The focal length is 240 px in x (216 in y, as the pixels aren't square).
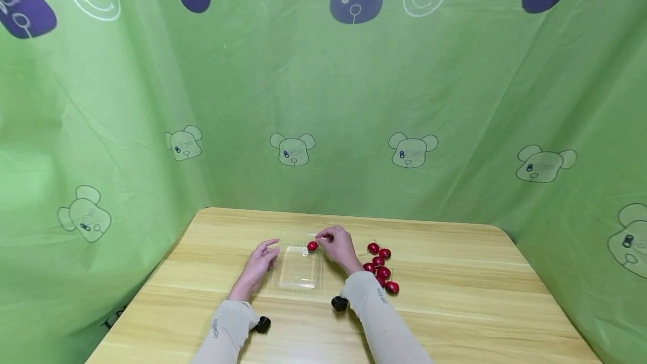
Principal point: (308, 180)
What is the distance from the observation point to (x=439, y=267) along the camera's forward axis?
0.65 meters

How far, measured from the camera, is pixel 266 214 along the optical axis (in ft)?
2.78

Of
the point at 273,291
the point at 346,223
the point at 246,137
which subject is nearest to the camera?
the point at 273,291

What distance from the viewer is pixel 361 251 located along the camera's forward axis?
0.71m

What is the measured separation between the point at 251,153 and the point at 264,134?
88 millimetres

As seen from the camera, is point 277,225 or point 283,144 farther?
point 277,225

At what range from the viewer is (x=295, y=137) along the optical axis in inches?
25.75

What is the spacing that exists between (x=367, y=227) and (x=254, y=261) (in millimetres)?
351

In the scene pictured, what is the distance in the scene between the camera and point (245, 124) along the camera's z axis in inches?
25.24

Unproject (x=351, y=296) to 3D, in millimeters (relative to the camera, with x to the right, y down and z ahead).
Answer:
(89, 263, 500)

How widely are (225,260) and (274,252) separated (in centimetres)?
16.7

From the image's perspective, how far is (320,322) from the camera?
544mm

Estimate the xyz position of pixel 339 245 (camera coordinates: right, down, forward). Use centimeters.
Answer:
(7.5, 17.5, 59.5)

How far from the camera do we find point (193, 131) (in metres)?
0.67

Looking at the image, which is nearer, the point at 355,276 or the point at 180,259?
the point at 355,276

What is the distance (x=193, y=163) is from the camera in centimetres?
74.3

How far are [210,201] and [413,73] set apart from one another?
0.74 meters

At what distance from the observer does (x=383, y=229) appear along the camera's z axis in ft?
2.44

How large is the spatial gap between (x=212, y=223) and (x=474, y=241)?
0.81 metres

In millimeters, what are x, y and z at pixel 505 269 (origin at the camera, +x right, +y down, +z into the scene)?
(522, 263, 647)

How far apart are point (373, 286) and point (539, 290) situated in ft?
1.47

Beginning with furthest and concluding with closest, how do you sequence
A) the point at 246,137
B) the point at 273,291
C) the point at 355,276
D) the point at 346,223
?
the point at 346,223 → the point at 246,137 → the point at 273,291 → the point at 355,276
